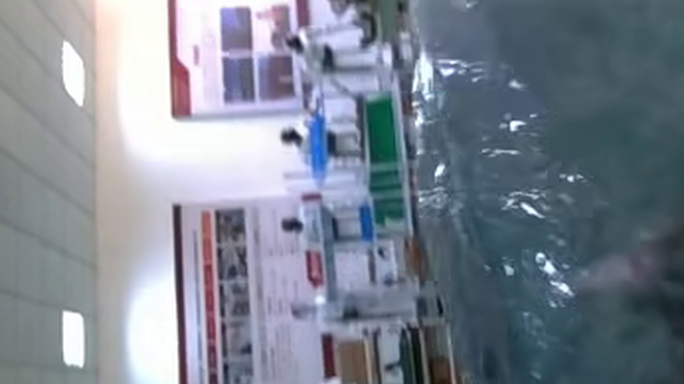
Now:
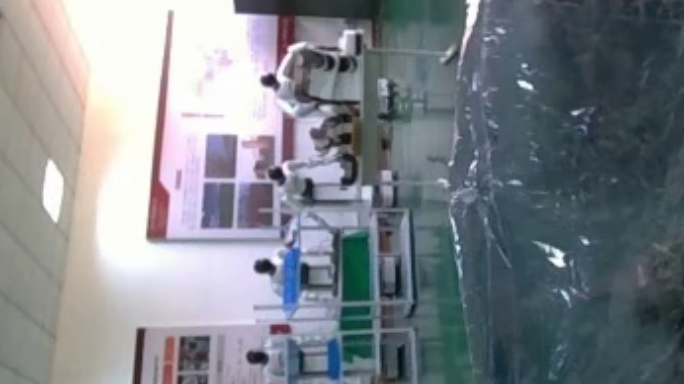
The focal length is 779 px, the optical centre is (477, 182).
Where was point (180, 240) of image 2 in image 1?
[205, 116]
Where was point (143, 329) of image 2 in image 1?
[178, 205]
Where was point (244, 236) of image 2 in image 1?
[267, 108]
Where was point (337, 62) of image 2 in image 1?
out of view
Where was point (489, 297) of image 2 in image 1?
moved
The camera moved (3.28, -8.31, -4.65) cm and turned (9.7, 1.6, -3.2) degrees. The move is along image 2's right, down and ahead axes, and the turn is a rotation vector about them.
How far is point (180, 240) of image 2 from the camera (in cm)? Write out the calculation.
In image 1: (205, 116)
Lens distortion: small
Corrected for the turn = (205, 116) rotated by (-9.7, -1.6, 3.2) degrees = (181, 232)
Shift in y = 232 − 240 = -8 px, too small to triangulate
Estimated depth ≈ 743.0 cm
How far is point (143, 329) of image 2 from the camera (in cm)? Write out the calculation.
In image 1: (178, 205)
Lens distortion: small
Corrected for the turn = (178, 205) rotated by (-9.7, -1.6, 3.2) degrees = (143, 322)
Shift in y = 322 − 329 = -7 px, too small to triangulate
Estimated depth ≈ 705.9 cm
